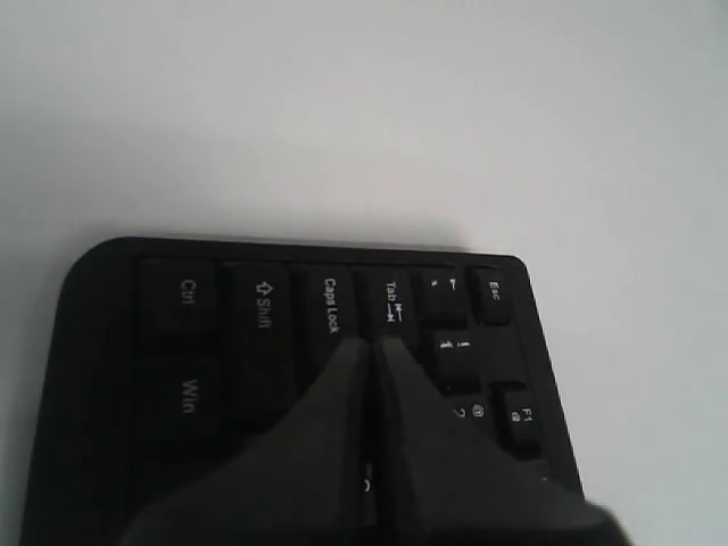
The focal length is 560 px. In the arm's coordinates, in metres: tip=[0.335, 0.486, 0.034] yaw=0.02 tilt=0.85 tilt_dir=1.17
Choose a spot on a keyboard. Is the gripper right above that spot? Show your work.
Keyboard: at (261, 308)
Spot straight below the gripper: (300, 424)
Error right in the picture ≈ -0.019 m
Error up in the picture ≈ 0.026 m
Picture right, in the arm's axes = (cos(yaw), sin(yaw)) = (cos(0.02), sin(0.02)) = (1.000, 0.020)
Picture up, in the arm's axes = (-sin(yaw), cos(yaw)) = (-0.020, 1.000)
Move = error right × picture right + error up × picture up = -0.019 × (1.000, 0.020) + 0.026 × (-0.020, 1.000) = (-0.020, 0.026) m
Goal = tip + move = (0.335, 0.486) + (-0.020, 0.026) = (0.315, 0.512) m
Distance to move = √((-0.020)² + 0.026²) = 0.033 m
Lined up (within 0.02 m)? 0.033 ≥ 0.02, so no
